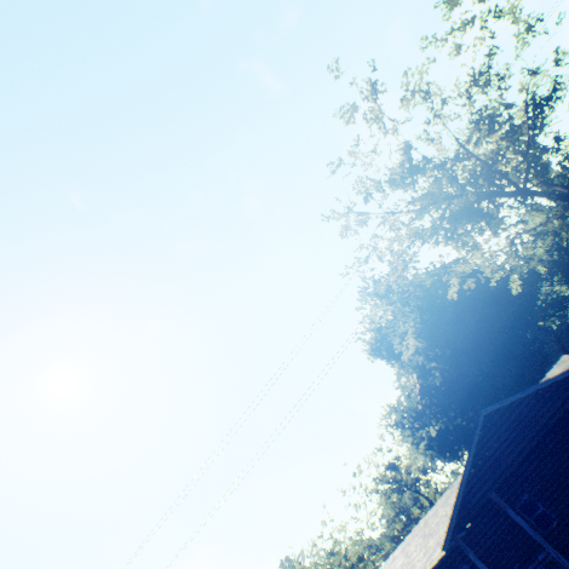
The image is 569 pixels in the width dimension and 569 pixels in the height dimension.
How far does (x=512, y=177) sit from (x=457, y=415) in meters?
31.4

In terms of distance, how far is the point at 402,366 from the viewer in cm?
4424

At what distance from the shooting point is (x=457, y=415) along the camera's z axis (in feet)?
143

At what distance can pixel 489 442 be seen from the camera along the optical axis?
17.2 metres

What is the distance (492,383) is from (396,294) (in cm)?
1245

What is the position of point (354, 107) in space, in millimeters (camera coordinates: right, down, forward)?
(3442, -8425, 18235)

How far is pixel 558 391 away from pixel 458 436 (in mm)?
28613

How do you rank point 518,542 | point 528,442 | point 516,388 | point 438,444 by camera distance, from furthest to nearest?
point 438,444, point 516,388, point 518,542, point 528,442

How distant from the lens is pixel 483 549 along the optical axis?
66.0ft

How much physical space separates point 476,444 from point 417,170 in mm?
12919

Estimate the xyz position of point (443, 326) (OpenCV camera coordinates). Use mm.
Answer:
(15854, 4057, 37653)

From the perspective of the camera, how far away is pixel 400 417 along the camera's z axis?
131 ft

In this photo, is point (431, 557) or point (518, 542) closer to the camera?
point (518, 542)

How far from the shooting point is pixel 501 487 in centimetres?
2048

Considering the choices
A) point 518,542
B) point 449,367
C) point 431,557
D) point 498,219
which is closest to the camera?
point 518,542

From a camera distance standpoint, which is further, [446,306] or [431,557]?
[446,306]

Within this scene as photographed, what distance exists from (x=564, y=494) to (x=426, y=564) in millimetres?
7921

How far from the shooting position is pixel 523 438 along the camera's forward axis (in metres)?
16.6

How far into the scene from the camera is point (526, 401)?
1695 centimetres

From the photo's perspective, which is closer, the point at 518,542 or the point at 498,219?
the point at 518,542

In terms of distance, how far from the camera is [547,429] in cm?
1645

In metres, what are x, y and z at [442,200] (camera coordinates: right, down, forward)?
(7.72, -4.05, 18.41)

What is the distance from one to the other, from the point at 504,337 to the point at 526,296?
1097 centimetres
